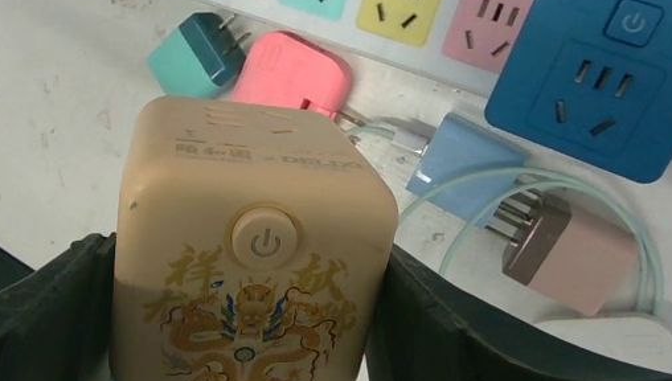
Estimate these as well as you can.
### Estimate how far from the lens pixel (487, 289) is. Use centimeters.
~32.3 cm.

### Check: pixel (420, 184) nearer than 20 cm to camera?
No.

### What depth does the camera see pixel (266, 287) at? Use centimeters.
~11.5 cm.

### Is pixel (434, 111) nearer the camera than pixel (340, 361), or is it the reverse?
Pixel (340, 361).

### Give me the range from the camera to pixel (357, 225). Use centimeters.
~11.5 cm.

